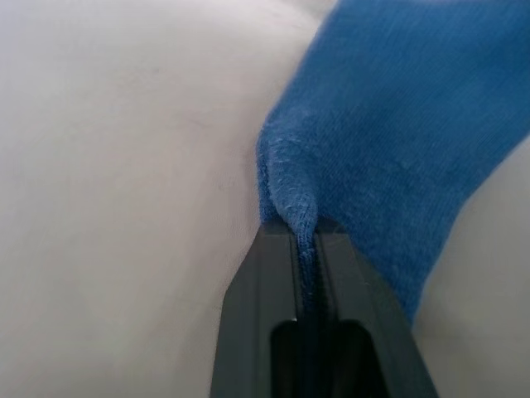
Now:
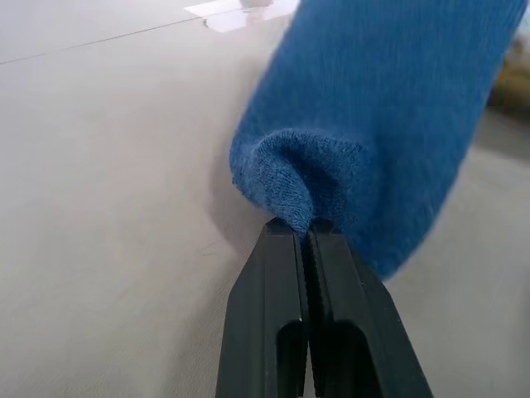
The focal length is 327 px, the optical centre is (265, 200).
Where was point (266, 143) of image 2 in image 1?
moved
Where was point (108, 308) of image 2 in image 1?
out of view
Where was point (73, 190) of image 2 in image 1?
out of view
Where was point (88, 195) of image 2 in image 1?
out of view
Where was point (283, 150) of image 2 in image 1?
moved
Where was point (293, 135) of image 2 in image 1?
moved
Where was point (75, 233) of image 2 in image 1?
out of view
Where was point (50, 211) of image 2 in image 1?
out of view
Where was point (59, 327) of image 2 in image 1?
out of view
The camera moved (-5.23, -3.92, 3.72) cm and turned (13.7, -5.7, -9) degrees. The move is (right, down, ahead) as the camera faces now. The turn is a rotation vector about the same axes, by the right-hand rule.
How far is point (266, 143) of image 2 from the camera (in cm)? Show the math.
In image 1: it moved, so can't triangulate
Depth ≈ 10.2 cm
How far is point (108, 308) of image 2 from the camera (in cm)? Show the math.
In image 1: out of view, so can't triangulate
Depth ≈ 9.1 cm
